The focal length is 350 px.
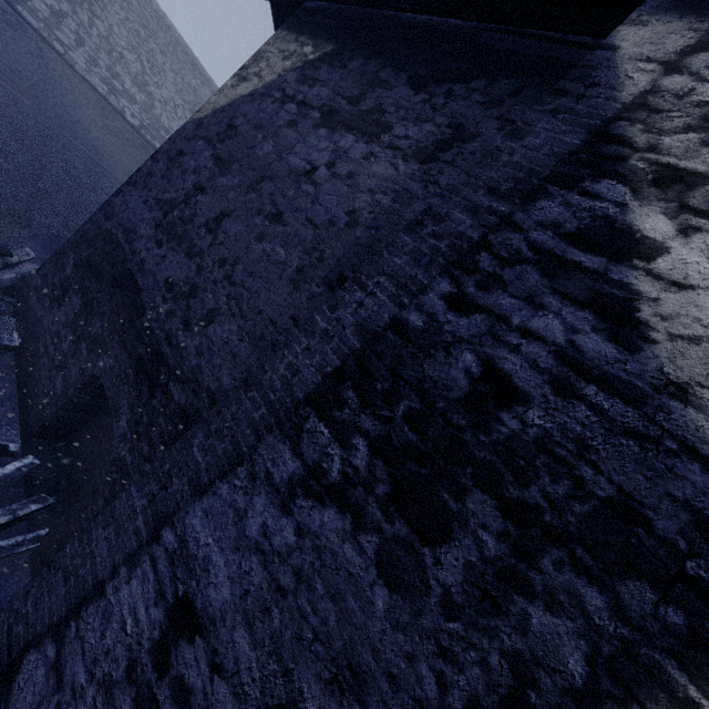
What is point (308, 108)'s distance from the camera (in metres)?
4.64

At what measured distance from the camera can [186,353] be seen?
3.81 metres

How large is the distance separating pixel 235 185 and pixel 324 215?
5.69ft

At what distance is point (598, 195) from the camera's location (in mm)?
1810

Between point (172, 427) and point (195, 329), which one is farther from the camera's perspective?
point (195, 329)

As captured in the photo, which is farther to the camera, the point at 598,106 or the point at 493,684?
the point at 598,106

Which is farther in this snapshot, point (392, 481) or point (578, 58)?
point (578, 58)

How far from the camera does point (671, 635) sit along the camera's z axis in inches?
44.2

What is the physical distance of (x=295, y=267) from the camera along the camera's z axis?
359cm

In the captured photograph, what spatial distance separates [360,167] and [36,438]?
17.1ft

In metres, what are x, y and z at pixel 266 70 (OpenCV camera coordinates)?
(-1.40, -4.52, 5.64)

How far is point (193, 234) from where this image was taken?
4590mm

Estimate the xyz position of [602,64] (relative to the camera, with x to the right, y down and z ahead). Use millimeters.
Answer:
(1487, -1740, 2129)

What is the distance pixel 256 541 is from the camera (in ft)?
6.04

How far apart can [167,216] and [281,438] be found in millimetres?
4513

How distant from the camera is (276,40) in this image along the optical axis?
5.94m

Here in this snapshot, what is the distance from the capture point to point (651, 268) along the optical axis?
1570 millimetres

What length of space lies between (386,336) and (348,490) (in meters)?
0.84

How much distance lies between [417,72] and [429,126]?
99 cm

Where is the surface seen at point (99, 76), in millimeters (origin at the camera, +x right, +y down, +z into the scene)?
(-13540, -14714, 18797)

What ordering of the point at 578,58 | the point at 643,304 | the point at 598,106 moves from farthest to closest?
the point at 578,58
the point at 598,106
the point at 643,304

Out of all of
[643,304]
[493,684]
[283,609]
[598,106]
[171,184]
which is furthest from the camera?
[171,184]

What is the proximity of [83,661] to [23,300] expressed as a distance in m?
6.38
